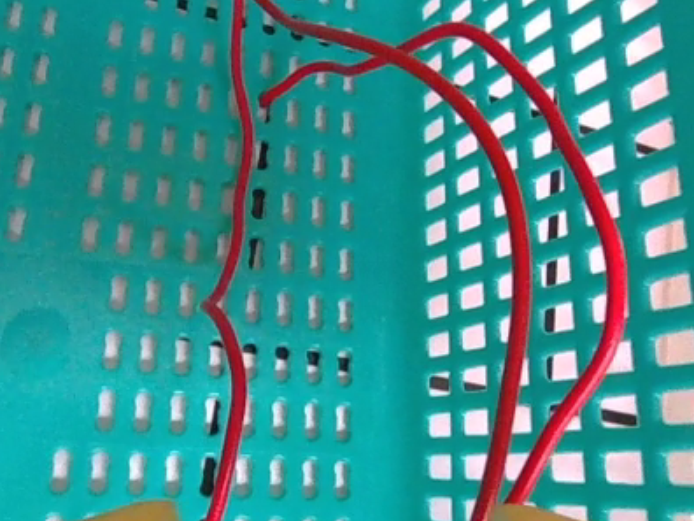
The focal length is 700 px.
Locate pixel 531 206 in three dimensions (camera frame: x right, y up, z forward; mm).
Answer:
(43, 13, 165)

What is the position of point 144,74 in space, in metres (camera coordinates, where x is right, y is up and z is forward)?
(-0.058, 0.053, 0.198)

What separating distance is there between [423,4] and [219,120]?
75 mm

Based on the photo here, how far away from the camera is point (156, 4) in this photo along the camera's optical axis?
0.674ft

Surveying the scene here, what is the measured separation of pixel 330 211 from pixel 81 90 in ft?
0.254

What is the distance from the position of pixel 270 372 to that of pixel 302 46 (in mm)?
102

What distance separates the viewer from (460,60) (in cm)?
20.1

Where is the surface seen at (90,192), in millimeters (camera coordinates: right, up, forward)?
(-69, 18, 184)

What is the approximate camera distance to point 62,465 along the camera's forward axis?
0.539 feet

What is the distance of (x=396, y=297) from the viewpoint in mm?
202

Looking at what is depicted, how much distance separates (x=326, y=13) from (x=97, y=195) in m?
0.095

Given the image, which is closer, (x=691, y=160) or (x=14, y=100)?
(x=691, y=160)

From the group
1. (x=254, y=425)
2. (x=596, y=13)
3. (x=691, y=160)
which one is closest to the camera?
(x=691, y=160)

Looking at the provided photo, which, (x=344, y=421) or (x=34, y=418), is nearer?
(x=34, y=418)

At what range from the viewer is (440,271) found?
19.7cm

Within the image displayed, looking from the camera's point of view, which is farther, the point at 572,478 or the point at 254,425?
the point at 254,425

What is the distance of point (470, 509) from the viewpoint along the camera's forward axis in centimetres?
16.6

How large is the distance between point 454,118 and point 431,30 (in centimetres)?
2.9

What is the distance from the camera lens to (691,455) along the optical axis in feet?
0.409

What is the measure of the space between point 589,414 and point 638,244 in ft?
0.116

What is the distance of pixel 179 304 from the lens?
7.23 inches

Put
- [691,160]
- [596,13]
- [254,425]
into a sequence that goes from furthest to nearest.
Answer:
[254,425] > [596,13] > [691,160]

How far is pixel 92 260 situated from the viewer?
7.04 inches
